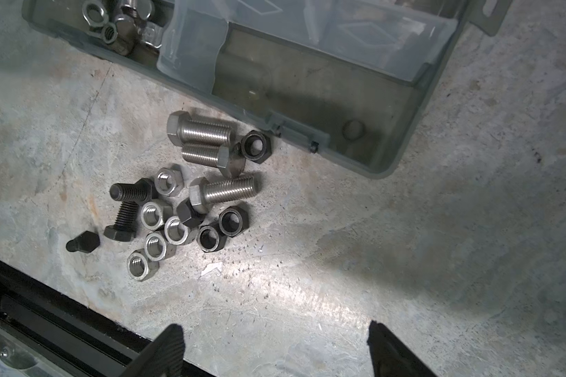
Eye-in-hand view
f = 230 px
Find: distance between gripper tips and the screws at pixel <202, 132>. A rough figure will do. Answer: Estimated at 14 cm.
